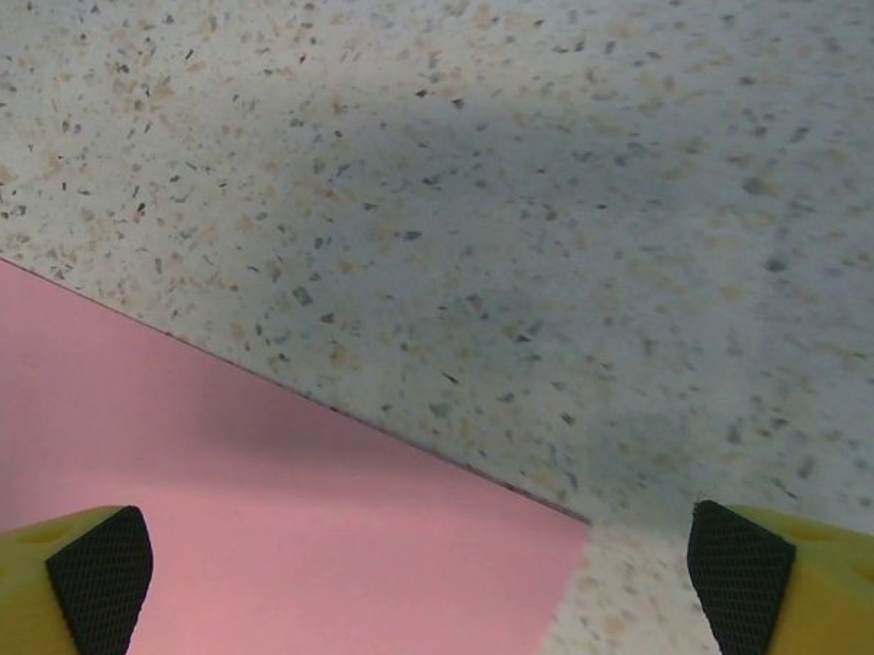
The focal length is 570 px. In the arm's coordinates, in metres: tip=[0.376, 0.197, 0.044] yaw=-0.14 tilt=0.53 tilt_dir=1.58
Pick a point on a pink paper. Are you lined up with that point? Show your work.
Pink paper: at (318, 544)
Where the gripper would land: (433, 490)
Gap right in the picture ≈ -0.026 m
Gap up in the picture ≈ -0.013 m
Picture right, in the arm's axes = (cos(yaw), sin(yaw)) = (cos(-0.14), sin(-0.14)) = (0.990, -0.140)
Picture up, in the arm's axes = (-sin(yaw), cos(yaw)) = (0.140, 0.990)
Move = gap right × picture right + gap up × picture up = -0.026 × (0.990, -0.140) + (-0.013) × (0.140, 0.990) = (-0.028, -0.009) m
New position = tip + move = (0.376, 0.197) + (-0.028, -0.009) = (0.348, 0.188) m
Length of the move = √((-0.028)² + (-0.009)²) = 0.029 m
Lined up (within 0.02 m)? 0.029 ≥ 0.02, so no
